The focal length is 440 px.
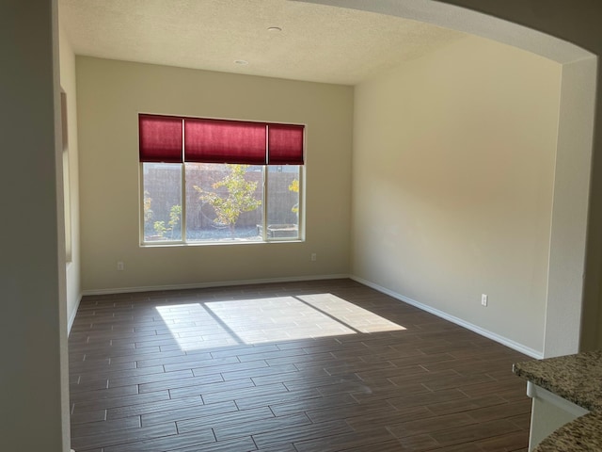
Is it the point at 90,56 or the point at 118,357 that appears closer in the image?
the point at 118,357

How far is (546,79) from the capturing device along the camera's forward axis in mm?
3729

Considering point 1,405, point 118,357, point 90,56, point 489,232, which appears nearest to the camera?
point 1,405

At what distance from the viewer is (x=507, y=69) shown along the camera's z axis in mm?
4090

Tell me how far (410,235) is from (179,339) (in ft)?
9.94

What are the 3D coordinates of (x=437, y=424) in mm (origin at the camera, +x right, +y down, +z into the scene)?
(835, 1208, 2713)

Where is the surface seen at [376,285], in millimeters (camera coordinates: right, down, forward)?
(1078, 850, 6328)

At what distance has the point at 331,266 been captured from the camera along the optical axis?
700 centimetres

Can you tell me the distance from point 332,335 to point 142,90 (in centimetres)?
396

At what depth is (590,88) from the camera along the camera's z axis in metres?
2.79

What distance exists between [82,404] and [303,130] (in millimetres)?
4873

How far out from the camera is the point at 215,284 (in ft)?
20.7

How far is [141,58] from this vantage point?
218 inches

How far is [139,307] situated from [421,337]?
317cm

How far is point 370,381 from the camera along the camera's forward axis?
10.8 feet

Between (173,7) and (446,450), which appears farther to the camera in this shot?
(173,7)

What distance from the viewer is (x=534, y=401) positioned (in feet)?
4.56

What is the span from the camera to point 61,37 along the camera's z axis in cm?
434

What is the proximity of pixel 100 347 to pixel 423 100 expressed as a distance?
432cm

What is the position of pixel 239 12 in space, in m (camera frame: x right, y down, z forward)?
(-0.55, -1.91, 3.98)

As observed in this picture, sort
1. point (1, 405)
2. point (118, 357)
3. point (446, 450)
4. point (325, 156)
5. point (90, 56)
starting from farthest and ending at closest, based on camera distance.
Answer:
point (325, 156)
point (90, 56)
point (118, 357)
point (446, 450)
point (1, 405)

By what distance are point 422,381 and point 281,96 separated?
4555mm

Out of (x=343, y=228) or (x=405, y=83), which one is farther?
(x=343, y=228)
